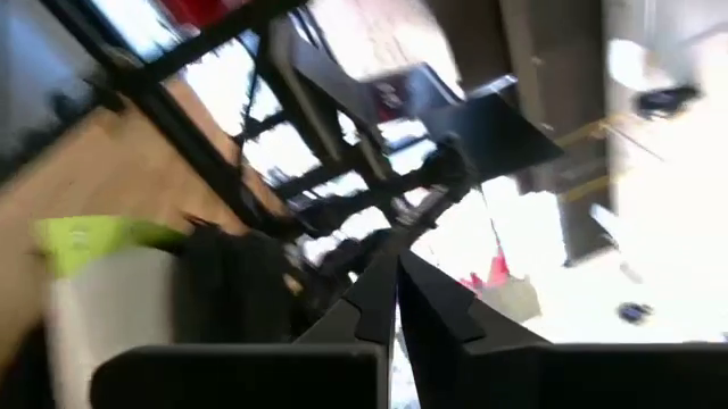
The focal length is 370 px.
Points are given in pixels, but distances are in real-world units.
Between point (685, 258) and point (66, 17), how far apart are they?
4699mm

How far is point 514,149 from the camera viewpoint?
3.869ft

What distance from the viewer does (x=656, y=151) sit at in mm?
3323

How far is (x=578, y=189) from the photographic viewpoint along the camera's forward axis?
4.044 meters

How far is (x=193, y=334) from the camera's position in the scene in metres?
0.376

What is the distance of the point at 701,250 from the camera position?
3.340 meters

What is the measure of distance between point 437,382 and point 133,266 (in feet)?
1.331

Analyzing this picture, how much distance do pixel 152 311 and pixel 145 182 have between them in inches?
7.26

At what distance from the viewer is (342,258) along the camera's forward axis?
471 millimetres

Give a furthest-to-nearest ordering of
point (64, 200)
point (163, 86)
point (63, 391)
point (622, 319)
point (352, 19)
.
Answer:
point (622, 319)
point (352, 19)
point (163, 86)
point (64, 200)
point (63, 391)

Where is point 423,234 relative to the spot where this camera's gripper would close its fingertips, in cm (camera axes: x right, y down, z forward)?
(7.3, 2.2, 40.2)

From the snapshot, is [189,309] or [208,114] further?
[208,114]

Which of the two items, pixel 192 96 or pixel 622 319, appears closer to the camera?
pixel 192 96

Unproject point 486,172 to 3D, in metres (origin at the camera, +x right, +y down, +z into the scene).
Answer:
(0.382, -0.103, 1.146)

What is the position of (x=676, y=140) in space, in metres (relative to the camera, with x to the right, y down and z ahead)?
(2.679, -0.555, 3.121)

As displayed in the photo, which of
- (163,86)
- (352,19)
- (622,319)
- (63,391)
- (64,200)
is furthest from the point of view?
(622,319)

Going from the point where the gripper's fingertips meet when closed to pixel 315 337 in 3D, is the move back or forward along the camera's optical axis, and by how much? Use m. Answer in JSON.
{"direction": "back", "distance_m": 0.050}

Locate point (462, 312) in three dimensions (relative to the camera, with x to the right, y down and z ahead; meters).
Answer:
(0.018, 0.020, 0.067)

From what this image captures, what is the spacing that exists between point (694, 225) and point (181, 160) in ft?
13.993

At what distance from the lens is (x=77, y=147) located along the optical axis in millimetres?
399

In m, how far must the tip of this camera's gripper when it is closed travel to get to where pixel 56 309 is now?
0.338

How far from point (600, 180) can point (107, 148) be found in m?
4.630

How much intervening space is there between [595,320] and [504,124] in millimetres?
3841

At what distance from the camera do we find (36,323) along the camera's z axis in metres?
0.290

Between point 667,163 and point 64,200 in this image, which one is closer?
point 64,200

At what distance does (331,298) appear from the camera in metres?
0.455

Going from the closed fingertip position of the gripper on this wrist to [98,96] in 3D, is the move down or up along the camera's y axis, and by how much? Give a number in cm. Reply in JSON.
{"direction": "up", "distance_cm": 15.9}
